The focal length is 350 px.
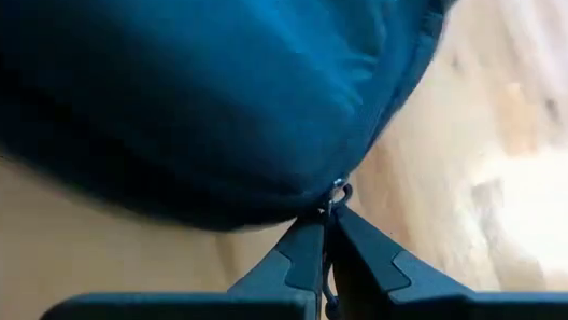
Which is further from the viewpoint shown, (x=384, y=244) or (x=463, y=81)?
(x=463, y=81)

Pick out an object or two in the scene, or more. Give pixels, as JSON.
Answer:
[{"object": "small metal zipper ring", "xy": [336, 192]}]

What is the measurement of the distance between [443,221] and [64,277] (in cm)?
21.2

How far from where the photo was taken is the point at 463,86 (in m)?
0.248

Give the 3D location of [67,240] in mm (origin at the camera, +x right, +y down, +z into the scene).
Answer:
(-97, 36, 158)

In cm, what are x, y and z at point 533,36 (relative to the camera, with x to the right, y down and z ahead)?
(20.7, -10.3, 28.2)

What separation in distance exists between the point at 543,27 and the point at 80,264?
375mm

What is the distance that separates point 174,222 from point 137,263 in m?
0.025

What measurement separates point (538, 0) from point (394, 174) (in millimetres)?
223

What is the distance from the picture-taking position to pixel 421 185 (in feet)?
0.728

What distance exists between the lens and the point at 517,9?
0.281 m

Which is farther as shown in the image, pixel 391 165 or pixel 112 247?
pixel 391 165

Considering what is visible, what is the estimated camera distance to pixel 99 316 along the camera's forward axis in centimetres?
3.4

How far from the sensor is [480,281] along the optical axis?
8.84 inches

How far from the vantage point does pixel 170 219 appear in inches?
6.77

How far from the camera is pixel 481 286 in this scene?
0.735 ft

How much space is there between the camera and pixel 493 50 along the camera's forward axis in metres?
0.264

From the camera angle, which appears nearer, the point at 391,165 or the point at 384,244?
the point at 384,244
